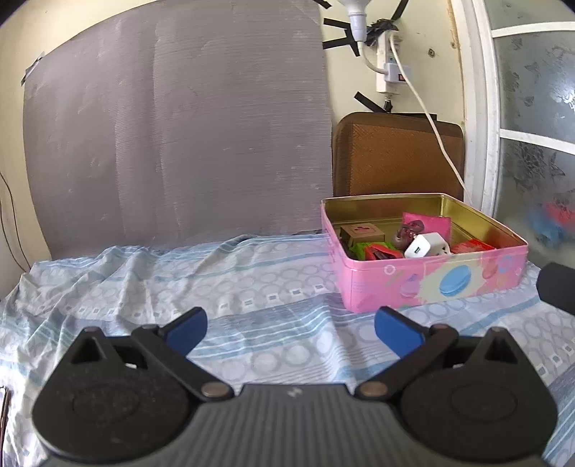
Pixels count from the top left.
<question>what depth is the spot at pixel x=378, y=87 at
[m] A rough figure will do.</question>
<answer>0.47 metres.</answer>
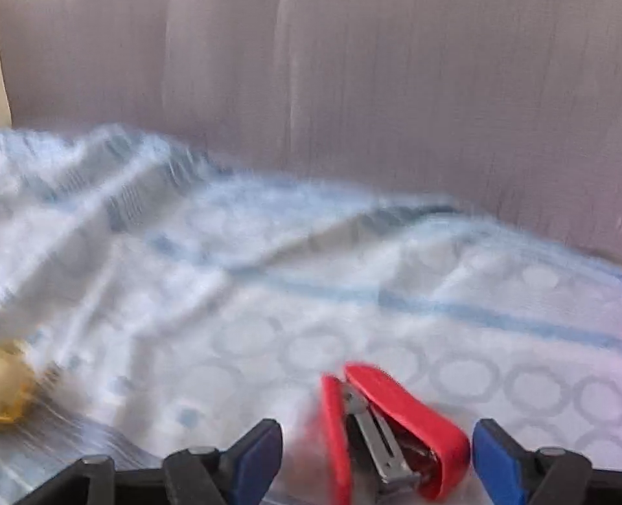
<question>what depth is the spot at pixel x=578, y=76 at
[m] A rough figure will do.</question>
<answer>0.28 metres.</answer>
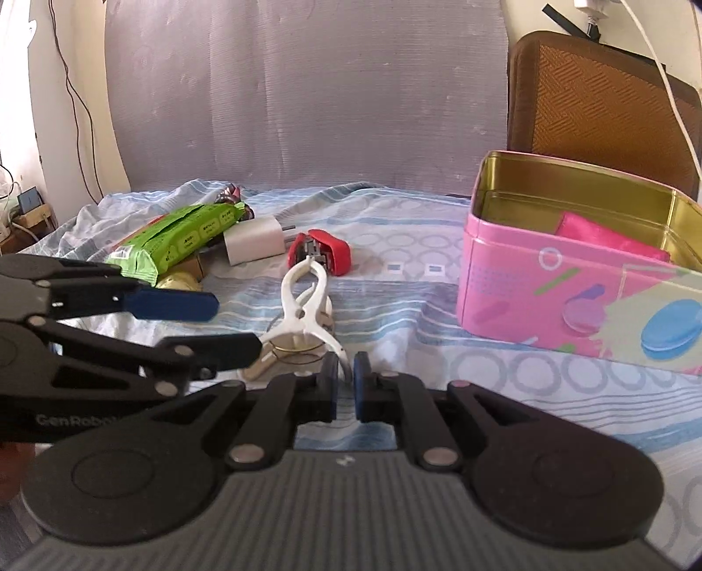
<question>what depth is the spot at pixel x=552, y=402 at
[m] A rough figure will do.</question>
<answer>0.12 metres.</answer>
